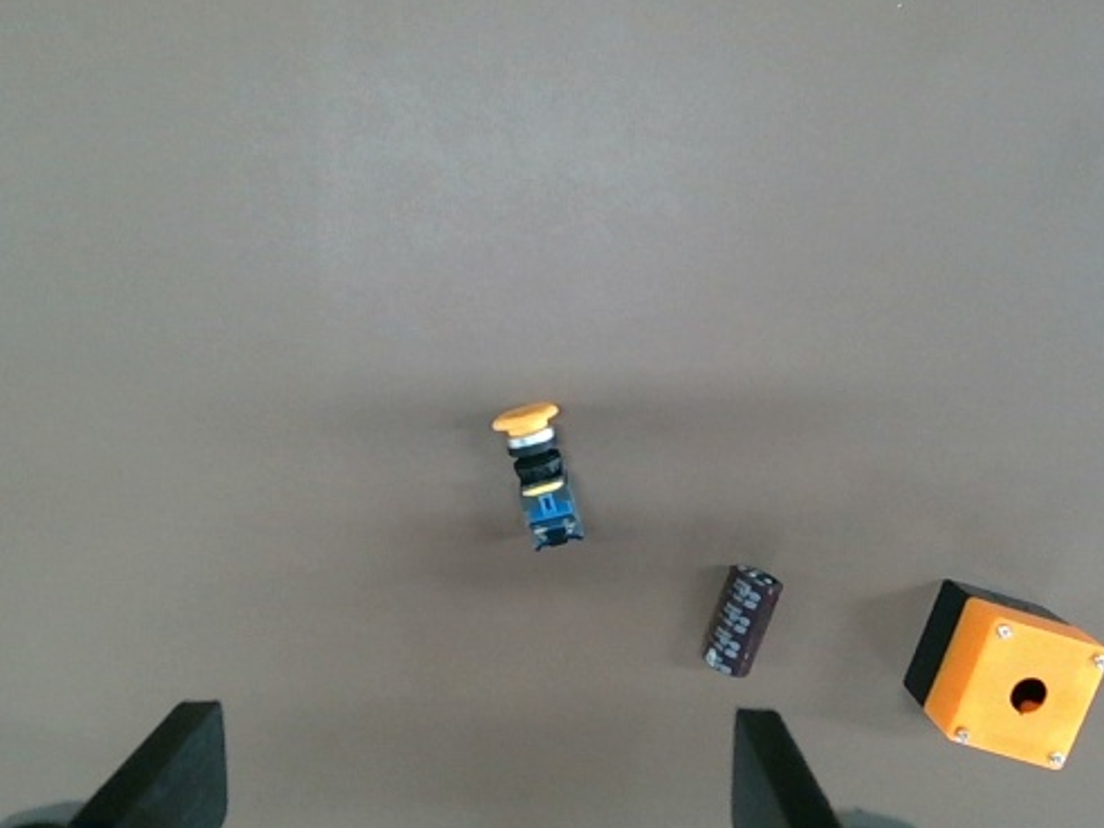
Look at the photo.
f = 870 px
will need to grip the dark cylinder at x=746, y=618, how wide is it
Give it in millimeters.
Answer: about 33 mm
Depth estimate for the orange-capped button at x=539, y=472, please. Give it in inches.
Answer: about 19 in
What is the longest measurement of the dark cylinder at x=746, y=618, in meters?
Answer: about 0.06 m
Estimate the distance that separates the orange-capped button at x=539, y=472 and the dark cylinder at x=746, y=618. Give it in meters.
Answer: about 0.15 m
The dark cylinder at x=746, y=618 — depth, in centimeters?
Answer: about 51 cm
